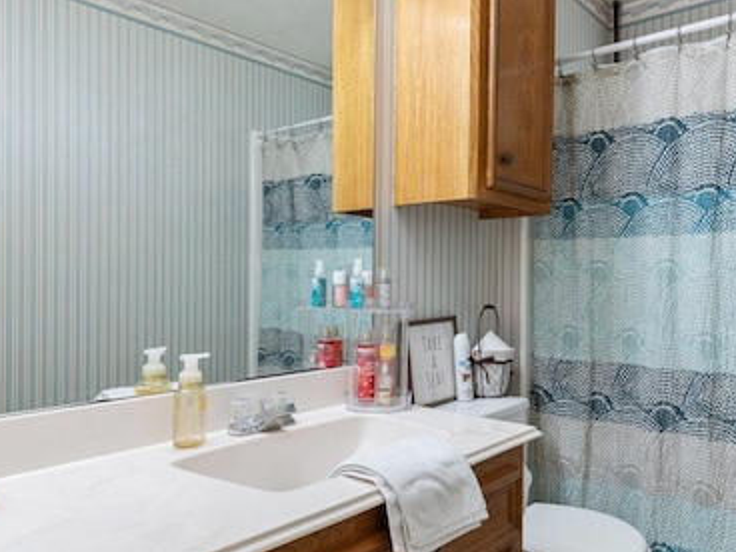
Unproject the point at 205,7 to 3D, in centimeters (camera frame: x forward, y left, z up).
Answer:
(133, 34, 58)

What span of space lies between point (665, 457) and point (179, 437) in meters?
1.42

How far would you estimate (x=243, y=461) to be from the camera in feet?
4.09

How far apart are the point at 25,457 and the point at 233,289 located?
47cm

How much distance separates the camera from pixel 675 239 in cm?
175

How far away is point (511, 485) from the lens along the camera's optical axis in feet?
4.17

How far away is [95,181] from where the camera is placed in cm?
117

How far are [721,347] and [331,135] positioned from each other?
4.21 feet

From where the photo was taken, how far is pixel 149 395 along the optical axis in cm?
126

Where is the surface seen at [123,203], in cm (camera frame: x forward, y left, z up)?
(121, 46, 14)

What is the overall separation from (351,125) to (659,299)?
1.09 metres

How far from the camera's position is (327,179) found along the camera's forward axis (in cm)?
158

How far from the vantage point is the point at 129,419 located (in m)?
1.23

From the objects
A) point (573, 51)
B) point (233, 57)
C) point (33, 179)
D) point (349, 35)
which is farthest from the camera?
point (573, 51)

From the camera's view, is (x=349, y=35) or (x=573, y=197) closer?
(x=349, y=35)

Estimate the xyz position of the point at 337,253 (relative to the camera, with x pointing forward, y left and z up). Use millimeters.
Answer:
(1603, 74, 62)

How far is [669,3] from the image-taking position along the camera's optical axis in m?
2.48

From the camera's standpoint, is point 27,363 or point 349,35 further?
point 349,35

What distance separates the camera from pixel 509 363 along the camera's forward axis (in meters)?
1.94

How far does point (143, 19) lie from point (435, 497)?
106 cm

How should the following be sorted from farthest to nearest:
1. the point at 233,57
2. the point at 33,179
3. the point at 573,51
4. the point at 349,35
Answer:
the point at 573,51 → the point at 349,35 → the point at 233,57 → the point at 33,179

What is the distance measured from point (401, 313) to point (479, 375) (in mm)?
447

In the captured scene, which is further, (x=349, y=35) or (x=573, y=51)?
(x=573, y=51)
